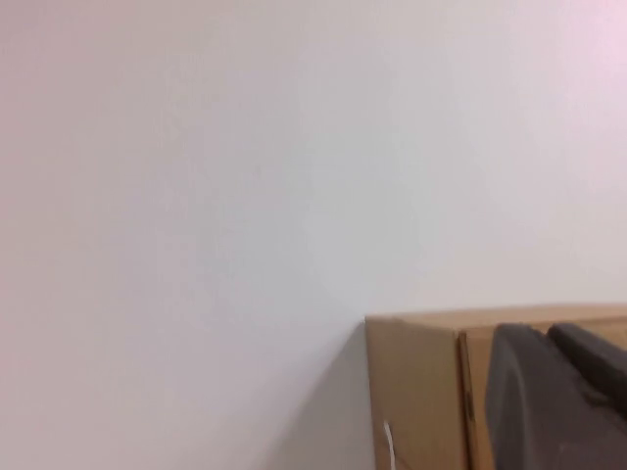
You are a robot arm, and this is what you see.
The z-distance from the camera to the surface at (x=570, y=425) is 8 cm.
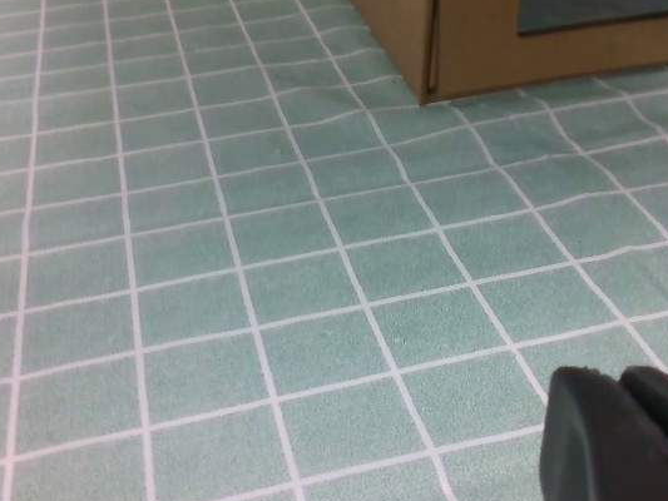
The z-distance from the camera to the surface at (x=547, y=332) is 30 cm.
